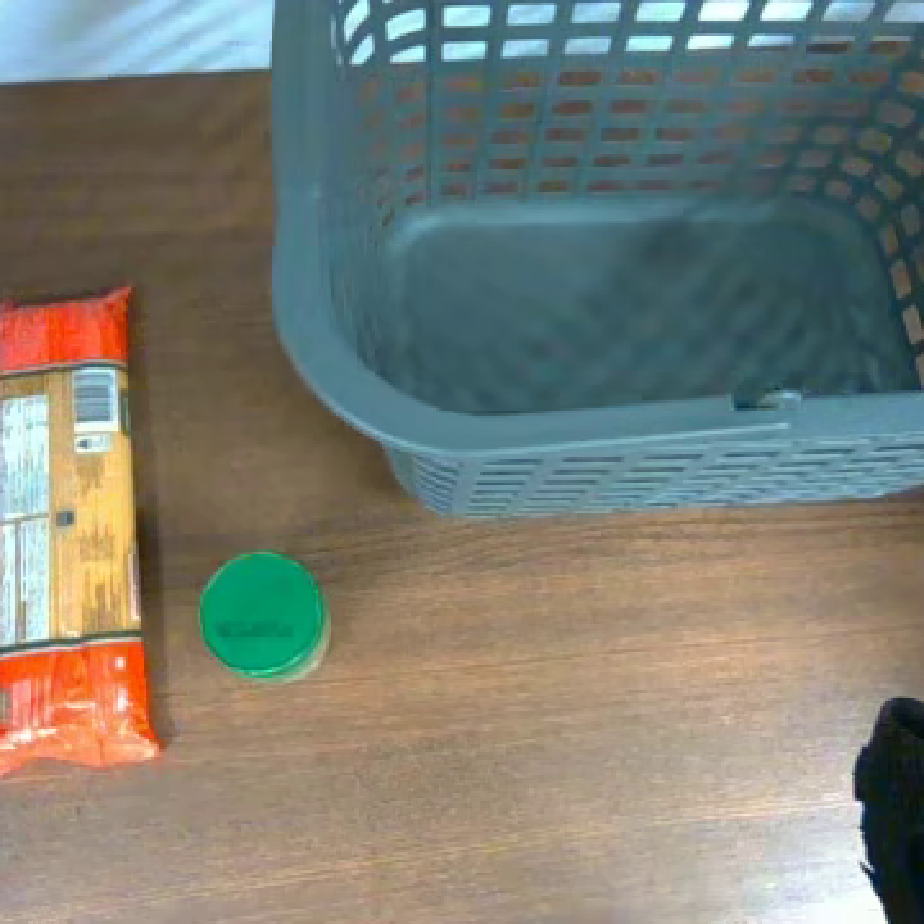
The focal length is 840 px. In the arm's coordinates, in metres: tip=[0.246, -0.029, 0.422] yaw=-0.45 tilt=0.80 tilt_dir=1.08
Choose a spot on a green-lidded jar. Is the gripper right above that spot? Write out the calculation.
Green-lidded jar: pixel (263, 612)
Spot straight below the gripper: (398, 762)
Offset right in the image ≈ -0.075 m
Offset up in the image ≈ 0.075 m
Image right, in the arm's axes = (cos(yaw), sin(yaw)) = (cos(-0.45), sin(-0.45)) = (0.900, -0.435)
Image up, in the arm's axes = (-sin(yaw), cos(yaw)) = (0.435, 0.900)
Move = offset right * image right + offset up * image up = -0.075 * (0.900, -0.435) + 0.075 * (0.435, 0.900) = (-0.035, 0.100) m
New position = tip + move = (0.246, -0.029) + (-0.035, 0.100) = (0.211, 0.071) m
Length of the move = sqrt((-0.035)^2 + 0.100^2) = 0.106 m
Lined up (within 0.02 m)? 0.106 >= 0.02, so no
